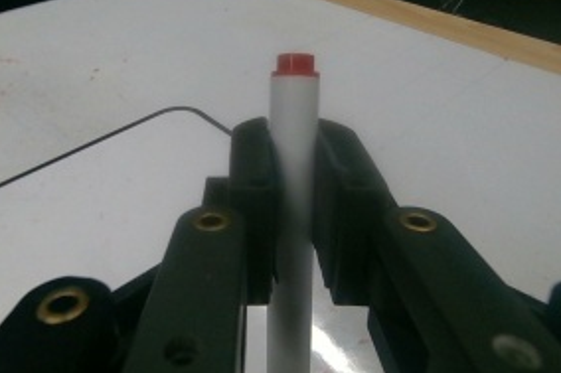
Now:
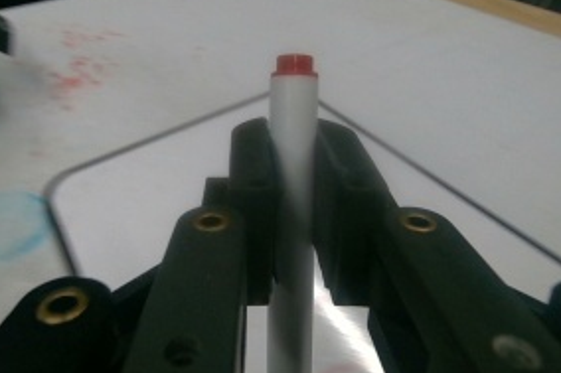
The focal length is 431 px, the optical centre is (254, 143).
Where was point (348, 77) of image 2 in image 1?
[241, 90]
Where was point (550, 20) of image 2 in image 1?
[440, 21]
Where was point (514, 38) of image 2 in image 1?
[402, 41]
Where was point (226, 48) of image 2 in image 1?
[123, 68]
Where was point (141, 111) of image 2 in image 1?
[26, 141]
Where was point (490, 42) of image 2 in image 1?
[380, 46]
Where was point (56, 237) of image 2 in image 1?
out of view
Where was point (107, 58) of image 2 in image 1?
out of view
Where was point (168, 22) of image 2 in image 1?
[66, 45]
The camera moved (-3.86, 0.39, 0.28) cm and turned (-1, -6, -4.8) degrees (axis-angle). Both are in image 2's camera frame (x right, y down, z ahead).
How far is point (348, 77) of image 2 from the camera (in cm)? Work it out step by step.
Same point in image 1: (241, 90)
Lens distortion: small
Without the rotation = (241, 90) rotated by (1, 6, 4.8) degrees = (291, 83)
Parallax in x = 291 - 348 = -57 px
Pixels from centre = 291 - 254 = 37 px
Depth = (focal length * move right - pixels from centre * move ahead) / parallax = (431 * (-3.86) - 37 * 0.28) / (-57) = (-1663.66 - 10.36) / (-57) = -1674.02 / (-57) = 29.4 cm
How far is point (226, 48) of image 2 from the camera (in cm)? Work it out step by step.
Same point in image 1: (123, 68)
Lens distortion: small
Without the rotation = (123, 68) rotated by (1, 6, 4.8) degrees = (177, 54)
Parallax in x = 177 - 226 = -49 px
Pixels from centre = 177 - 254 = -77 px
Depth = (focal length * move right - pixels from centre * move ahead) / parallax = (431 * (-3.86) - (-77) * 0.28) / (-49) = (-1663.66 - (-21.56)) / (-49) = -1642.1 / (-49) = 33.5 cm
